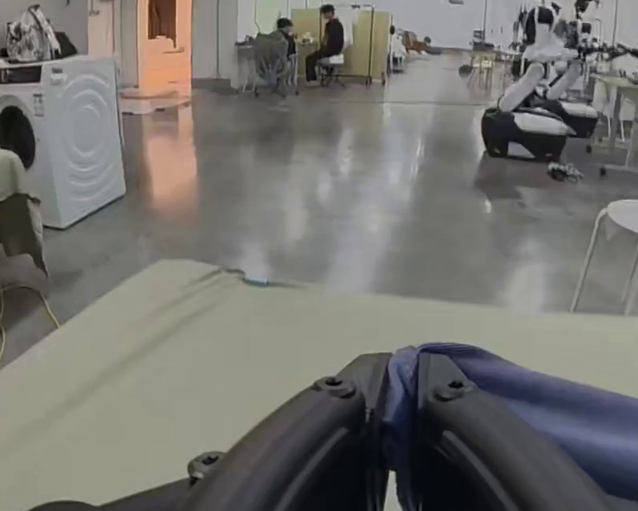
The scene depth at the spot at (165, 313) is 2.6 ft.
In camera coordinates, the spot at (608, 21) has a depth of 14.2 ft.
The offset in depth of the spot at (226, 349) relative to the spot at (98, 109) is -5.0 ft.
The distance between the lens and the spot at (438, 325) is 2.5 ft.
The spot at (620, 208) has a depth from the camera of 4.1 ft.
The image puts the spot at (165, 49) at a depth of 22.8 ft.
